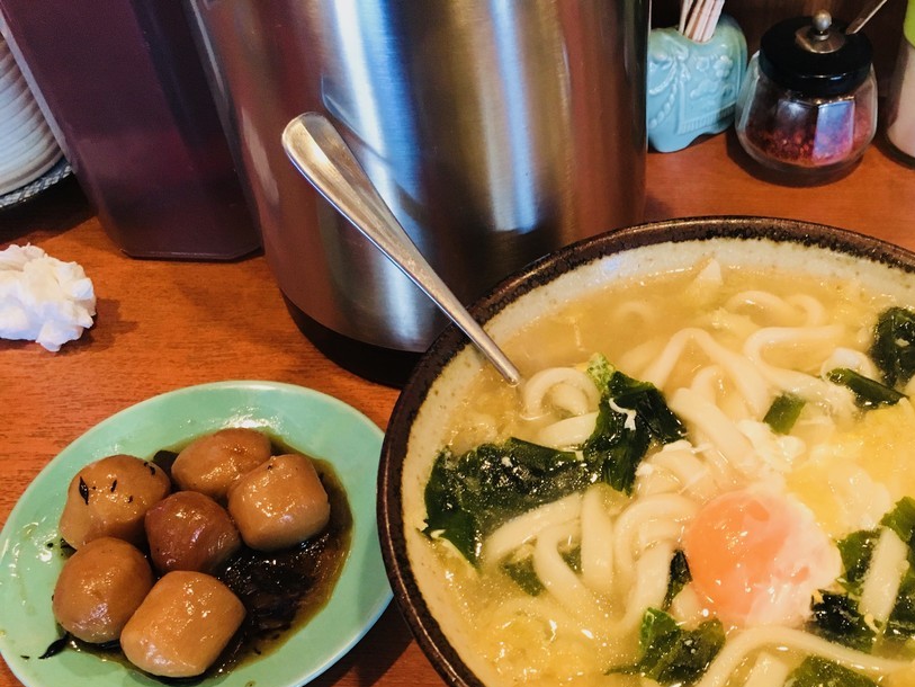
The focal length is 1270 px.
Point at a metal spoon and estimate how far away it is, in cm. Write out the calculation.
Position in the image: (378, 223)
Endpoints: (293, 121), (517, 383)
Apparent span = sqrt((517 - 293)^2 + (383 - 121)^2) = 345 px
Actual span ≈ 9.7 cm
Distance = focal length * actual span / apparent span = 1270 * 9.7 / 345 = 35.7 cm
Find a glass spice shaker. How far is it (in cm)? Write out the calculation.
Position in the image: (808, 100)
Endpoints: (796, 181), (822, 11)
Apparent span = sqrt((822 - 796)^2 + (181 - 11)^2) = 172 px
Actual span ≈ 6.9 cm
Distance = focal length * actual span / apparent span = 1270 * 6.9 / 172 = 50.9 cm
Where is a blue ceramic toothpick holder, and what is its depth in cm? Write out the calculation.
Position in the image: (693, 85)
Endpoints: (656, 150), (728, 16)
Apparent span = sqrt((728 - 656)^2 + (150 - 16)^2) = 152 px
Actual span ≈ 6.3 cm
Distance = focal length * actual span / apparent span = 1270 * 6.3 / 152 = 52.6 cm
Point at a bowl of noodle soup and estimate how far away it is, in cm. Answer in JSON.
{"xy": [762, 527], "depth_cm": 35.5}
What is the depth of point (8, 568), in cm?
39.0
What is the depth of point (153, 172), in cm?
45.9
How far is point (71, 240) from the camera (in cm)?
50.8
